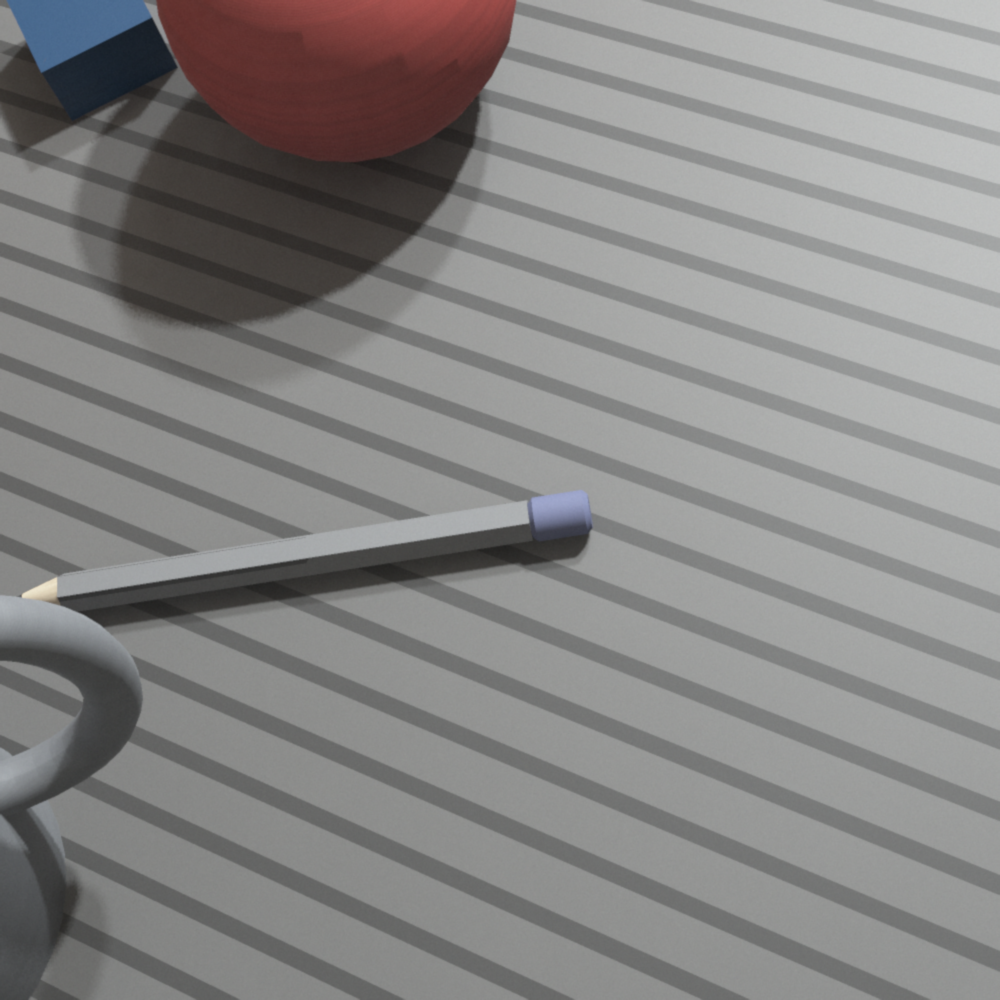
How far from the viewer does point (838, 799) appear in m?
0.30

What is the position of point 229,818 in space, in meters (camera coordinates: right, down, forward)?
(-0.052, 0.061, 0.314)

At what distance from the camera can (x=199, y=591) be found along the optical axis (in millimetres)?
328

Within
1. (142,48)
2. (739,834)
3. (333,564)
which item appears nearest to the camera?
(739,834)

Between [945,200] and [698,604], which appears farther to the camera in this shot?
[945,200]

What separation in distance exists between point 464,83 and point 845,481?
11.2cm

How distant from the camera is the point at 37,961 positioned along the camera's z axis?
30.3cm

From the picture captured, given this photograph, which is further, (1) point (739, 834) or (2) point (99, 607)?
(2) point (99, 607)

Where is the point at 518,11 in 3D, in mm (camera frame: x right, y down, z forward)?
(4, -113, 380)

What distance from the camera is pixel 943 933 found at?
0.939ft

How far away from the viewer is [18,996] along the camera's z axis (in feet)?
0.99

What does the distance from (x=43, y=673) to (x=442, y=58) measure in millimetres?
147

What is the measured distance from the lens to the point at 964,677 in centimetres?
30.3

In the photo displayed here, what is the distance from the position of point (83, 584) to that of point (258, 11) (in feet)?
0.39

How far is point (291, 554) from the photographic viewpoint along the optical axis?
0.32m

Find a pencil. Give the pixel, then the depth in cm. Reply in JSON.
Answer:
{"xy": [321, 553], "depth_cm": 32.4}

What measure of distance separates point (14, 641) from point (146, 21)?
0.18m

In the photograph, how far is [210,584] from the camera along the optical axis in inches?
12.88
